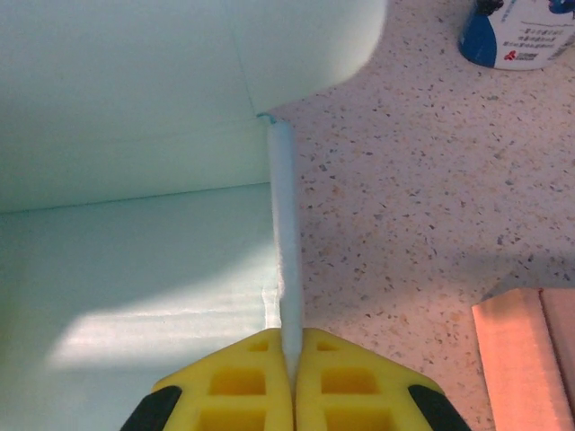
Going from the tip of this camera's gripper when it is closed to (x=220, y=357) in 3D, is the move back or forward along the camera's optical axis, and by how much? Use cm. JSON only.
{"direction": "back", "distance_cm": 1.9}

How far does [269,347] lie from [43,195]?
4.32 inches

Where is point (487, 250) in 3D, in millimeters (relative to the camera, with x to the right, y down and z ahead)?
(100, 16, 175)

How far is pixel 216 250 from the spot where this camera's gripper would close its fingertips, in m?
0.055

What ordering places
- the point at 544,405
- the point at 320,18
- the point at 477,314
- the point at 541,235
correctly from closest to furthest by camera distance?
the point at 320,18 < the point at 544,405 < the point at 477,314 < the point at 541,235

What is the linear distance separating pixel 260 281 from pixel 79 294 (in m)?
0.071

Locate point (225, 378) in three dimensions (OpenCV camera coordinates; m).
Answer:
(-0.013, 0.032, 0.070)

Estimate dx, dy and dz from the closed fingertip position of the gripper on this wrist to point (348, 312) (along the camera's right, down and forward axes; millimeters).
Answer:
(26, 8, 68)

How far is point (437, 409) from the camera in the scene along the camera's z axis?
56mm

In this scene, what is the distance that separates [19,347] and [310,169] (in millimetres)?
150

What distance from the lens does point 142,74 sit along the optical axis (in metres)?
0.075

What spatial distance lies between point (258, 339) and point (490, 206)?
0.518 feet

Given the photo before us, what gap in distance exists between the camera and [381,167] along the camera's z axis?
0.194 m

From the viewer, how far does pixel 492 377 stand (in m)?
0.143

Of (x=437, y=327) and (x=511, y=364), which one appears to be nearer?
(x=511, y=364)

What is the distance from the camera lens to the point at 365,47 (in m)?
0.063

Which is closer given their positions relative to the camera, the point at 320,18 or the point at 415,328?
the point at 320,18

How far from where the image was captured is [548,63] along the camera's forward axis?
0.223 meters

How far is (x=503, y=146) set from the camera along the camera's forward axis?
202 millimetres

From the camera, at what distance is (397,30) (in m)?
0.242

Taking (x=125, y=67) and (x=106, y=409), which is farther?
(x=106, y=409)

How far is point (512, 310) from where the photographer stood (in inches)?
5.07

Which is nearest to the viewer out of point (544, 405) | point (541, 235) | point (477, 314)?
point (544, 405)

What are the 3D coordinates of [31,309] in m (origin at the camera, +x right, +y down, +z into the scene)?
(-0.099, 0.035, 0.134)

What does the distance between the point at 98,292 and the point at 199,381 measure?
3.51 inches

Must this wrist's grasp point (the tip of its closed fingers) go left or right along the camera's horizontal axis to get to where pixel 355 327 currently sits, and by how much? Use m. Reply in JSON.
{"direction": "right", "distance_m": 0.029}

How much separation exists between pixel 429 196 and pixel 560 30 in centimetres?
12.1
